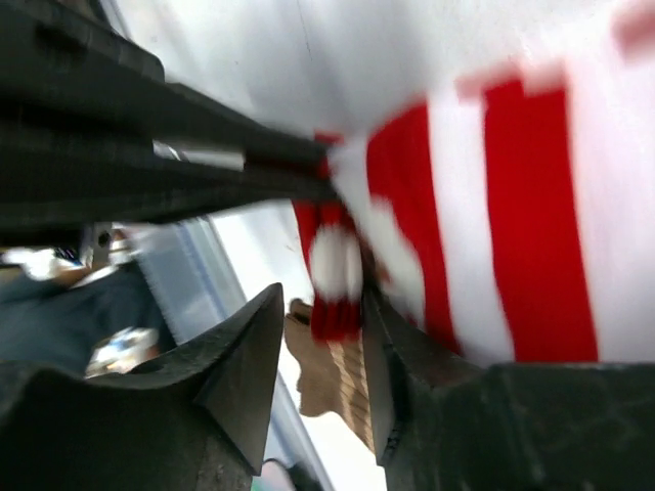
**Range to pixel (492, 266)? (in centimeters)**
9 cm.

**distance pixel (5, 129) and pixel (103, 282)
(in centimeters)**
112 cm.

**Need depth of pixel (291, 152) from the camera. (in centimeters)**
11 cm.

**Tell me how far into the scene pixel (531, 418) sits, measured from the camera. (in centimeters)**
3 cm.

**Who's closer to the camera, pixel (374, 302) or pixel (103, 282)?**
Pixel (374, 302).

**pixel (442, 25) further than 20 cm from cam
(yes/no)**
No.

